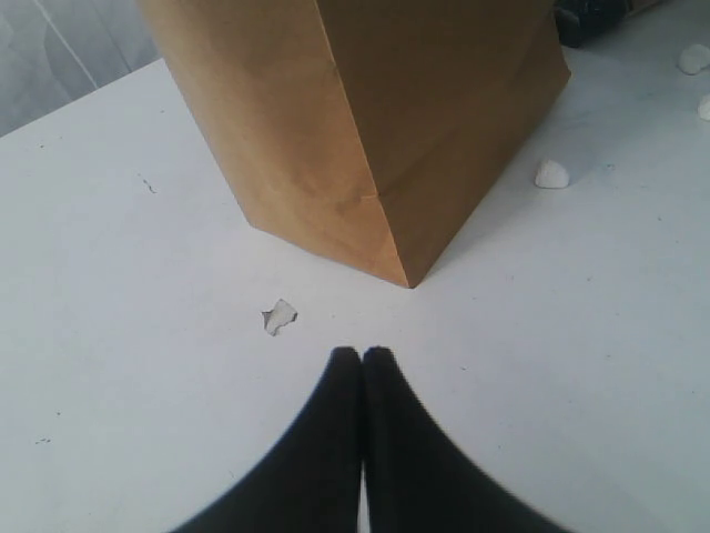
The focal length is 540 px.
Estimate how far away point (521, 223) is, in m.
0.33
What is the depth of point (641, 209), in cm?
31.7
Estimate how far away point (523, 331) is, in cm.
27.5
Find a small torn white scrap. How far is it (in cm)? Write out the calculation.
Position in the image: (280, 315)
Edge pixels: (263, 328), (291, 306)
Span in pixels = sqrt((291 - 263)^2 + (328 - 306)^2) = 36 px
Physical span: about 2.1 cm
Depth = focal length * physical span / span in pixels = 540 * 2.1 / 36 = 31.5 cm
